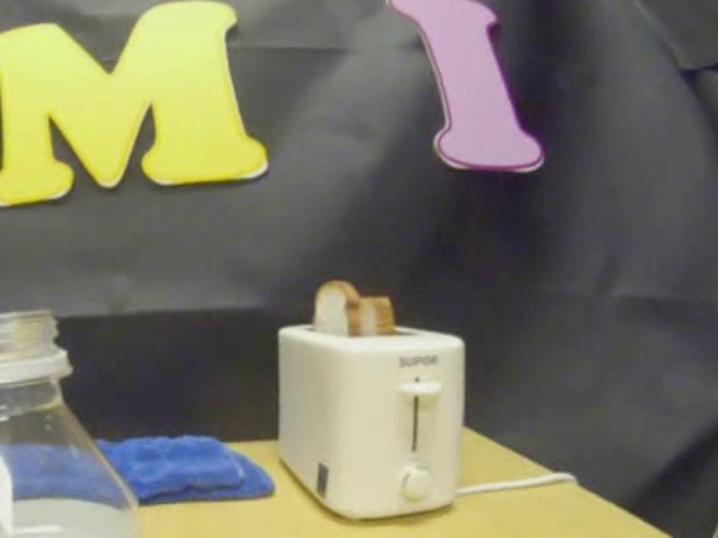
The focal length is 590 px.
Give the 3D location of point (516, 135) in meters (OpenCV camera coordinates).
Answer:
(0.222, -0.201, 0.718)

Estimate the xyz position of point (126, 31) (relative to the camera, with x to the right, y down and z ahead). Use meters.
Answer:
(-0.259, -0.382, 0.690)

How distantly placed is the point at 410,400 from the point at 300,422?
14.3cm

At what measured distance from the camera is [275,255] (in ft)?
2.186

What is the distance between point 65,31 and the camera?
2.227 feet

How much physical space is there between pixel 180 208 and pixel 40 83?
0.933ft

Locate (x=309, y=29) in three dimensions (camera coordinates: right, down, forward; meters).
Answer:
(-0.022, -0.363, 0.722)

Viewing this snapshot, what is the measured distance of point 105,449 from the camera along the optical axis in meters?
0.525

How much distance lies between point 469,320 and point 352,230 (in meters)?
0.183

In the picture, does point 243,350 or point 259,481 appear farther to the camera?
point 243,350

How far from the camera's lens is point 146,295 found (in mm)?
634

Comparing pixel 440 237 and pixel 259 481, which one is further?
pixel 440 237

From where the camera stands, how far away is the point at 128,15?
2.284 feet

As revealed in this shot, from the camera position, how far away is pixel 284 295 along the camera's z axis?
66.2 cm

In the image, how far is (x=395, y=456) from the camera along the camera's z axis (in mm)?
443

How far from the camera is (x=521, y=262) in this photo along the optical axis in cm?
71.8

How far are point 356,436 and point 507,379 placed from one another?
0.327m

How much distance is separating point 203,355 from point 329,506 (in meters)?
0.273

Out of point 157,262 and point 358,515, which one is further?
point 157,262

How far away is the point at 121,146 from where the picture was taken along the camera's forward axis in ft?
2.158

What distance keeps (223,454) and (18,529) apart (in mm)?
461
